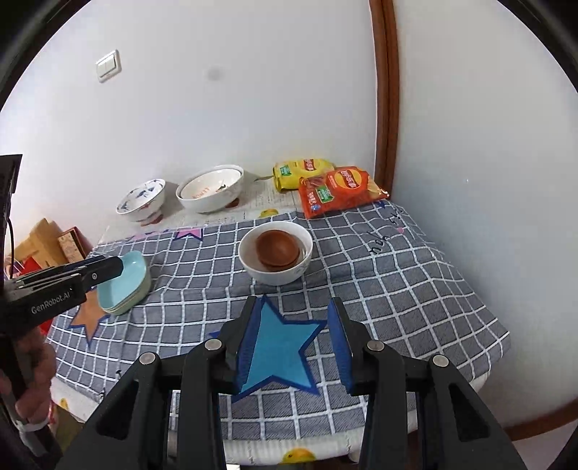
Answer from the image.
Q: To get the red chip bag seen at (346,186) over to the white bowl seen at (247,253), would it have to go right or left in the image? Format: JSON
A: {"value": "left"}
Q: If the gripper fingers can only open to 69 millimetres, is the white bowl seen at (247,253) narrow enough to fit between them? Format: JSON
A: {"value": false}
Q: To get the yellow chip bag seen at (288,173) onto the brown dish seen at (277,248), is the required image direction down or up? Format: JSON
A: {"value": "down"}
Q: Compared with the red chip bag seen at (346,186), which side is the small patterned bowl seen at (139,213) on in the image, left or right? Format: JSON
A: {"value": "left"}
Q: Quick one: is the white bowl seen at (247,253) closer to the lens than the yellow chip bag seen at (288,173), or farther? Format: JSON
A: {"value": "closer"}
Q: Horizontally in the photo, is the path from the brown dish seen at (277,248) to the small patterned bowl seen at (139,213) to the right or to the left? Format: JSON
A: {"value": "left"}
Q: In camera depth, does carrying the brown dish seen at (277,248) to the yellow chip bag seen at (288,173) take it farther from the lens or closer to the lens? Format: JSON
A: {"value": "farther"}
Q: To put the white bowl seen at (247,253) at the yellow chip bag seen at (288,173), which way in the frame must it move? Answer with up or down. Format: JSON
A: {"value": "up"}
